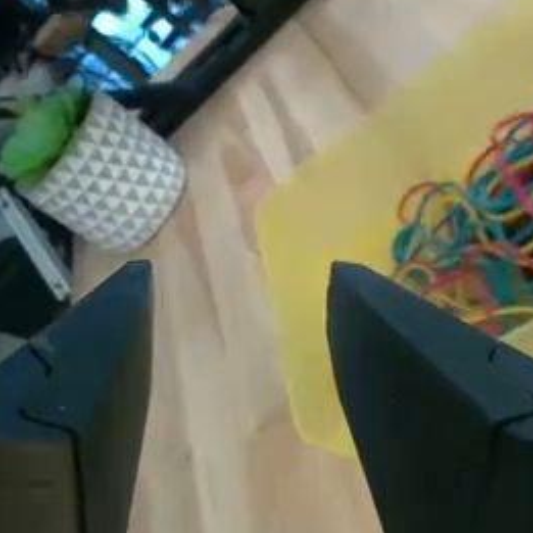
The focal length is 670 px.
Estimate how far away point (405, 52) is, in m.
0.530
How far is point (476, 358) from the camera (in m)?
0.073
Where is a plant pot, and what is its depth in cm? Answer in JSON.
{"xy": [107, 192], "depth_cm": 63.4}
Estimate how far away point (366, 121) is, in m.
0.412
